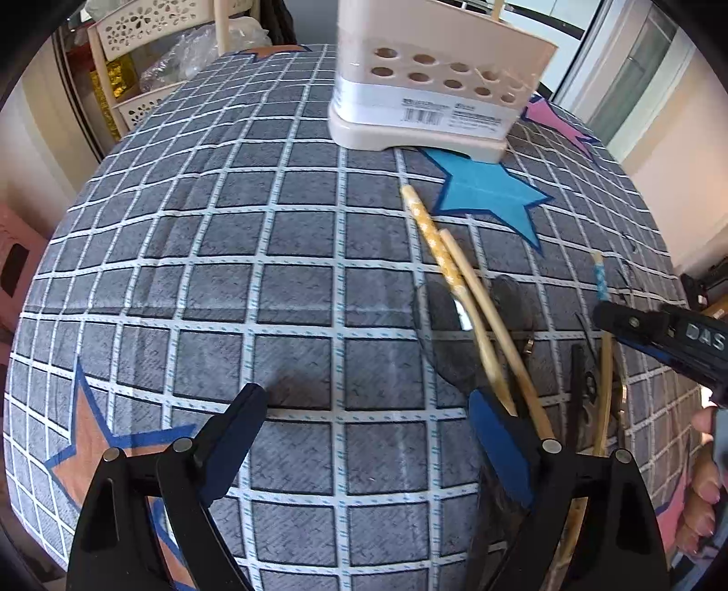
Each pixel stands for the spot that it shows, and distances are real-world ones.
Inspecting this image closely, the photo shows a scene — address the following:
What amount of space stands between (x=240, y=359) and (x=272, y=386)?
20 mm

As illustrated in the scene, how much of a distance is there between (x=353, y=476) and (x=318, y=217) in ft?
0.458

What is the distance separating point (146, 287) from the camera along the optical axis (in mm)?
128

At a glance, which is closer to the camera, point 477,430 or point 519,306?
point 477,430

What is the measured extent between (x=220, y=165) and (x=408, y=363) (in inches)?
7.53

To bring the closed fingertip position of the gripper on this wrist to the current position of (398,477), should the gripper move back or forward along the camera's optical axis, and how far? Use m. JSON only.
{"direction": "back", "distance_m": 0.021}

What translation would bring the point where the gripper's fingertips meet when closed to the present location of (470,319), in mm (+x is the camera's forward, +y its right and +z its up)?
(8, 53, 30)

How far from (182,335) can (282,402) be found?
0.063 meters

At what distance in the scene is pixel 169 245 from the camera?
0.459 feet

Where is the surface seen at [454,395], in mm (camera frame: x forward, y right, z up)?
(127, 42, -41)

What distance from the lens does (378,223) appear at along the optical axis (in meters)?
0.162

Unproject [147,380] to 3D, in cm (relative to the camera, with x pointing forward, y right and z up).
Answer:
(10.9, -11.4, -3.6)

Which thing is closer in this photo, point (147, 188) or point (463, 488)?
point (463, 488)

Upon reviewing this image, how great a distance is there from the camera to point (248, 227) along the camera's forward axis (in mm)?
150

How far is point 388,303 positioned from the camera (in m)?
0.142

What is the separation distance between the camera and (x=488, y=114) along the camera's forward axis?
163 millimetres

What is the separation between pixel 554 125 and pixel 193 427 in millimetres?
564

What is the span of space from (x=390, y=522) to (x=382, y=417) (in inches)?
2.03

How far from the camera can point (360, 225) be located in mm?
160

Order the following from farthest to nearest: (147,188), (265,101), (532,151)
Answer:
(532,151)
(265,101)
(147,188)

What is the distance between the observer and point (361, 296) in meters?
0.141

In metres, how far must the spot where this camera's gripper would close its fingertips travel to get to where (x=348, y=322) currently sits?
0.031

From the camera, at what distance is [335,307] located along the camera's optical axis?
0.451ft

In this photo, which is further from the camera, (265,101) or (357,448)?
(265,101)

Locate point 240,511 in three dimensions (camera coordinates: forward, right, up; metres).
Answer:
(0.093, -0.057, -0.090)

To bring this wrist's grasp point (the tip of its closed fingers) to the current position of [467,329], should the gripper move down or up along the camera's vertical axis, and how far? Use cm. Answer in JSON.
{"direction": "up", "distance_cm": 2.5}

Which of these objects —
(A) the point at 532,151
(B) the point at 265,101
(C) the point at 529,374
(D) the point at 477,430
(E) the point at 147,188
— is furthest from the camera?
(A) the point at 532,151
